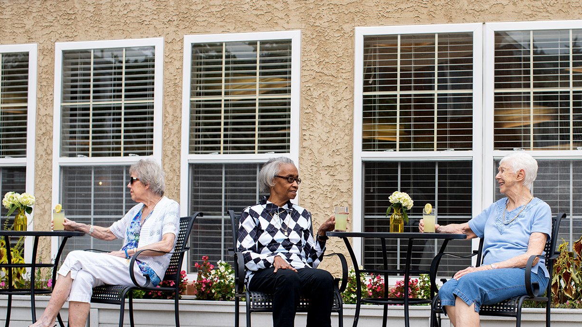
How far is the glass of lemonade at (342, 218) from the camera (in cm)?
375.6
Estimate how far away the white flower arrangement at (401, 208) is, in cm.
399.0
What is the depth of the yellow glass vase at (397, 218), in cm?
399.4
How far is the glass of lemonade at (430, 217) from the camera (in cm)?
382.8
